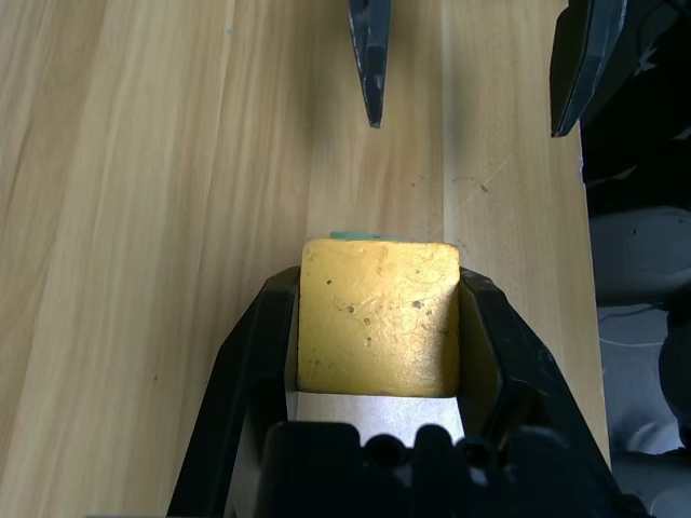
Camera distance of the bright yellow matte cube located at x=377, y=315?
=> 10.4 cm.
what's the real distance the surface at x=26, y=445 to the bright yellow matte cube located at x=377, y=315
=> 21.2 cm.
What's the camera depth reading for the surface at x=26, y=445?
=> 21.0 cm.
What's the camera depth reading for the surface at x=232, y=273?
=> 23.9 cm.
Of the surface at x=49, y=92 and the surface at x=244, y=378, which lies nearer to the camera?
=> The surface at x=244, y=378.
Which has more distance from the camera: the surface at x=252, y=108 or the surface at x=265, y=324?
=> The surface at x=252, y=108.
